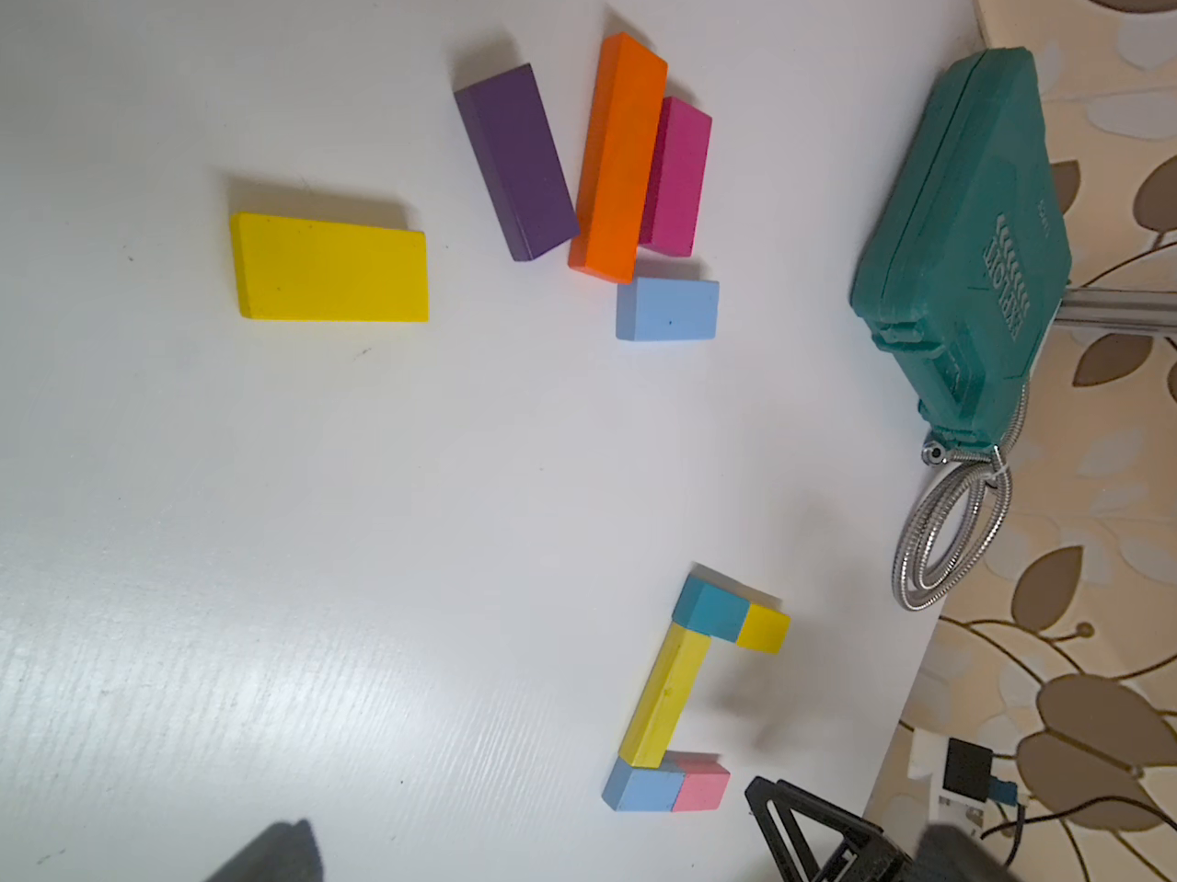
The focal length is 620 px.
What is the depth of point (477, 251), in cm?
25.0
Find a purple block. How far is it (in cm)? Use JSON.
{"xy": [498, 105], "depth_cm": 23.0}
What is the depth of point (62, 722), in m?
0.201
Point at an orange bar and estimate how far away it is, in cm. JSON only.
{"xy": [632, 74], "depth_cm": 26.1}
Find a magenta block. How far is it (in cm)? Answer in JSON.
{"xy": [682, 139], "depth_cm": 28.5}
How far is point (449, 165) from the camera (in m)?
0.235
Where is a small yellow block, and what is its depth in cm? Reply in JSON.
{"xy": [767, 626], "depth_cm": 44.5}
